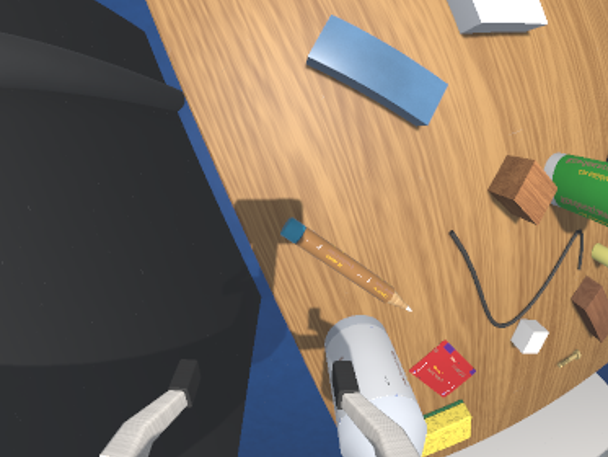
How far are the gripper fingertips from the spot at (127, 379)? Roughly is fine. 0.34 m.
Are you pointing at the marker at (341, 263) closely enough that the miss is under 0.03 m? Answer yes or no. No.
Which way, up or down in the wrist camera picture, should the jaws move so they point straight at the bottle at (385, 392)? Down.
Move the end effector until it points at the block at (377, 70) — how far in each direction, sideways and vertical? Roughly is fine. 0.07 m right, 0.16 m up.
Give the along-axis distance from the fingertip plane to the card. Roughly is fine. 0.13 m.
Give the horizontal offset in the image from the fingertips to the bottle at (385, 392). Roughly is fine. 0.08 m right.
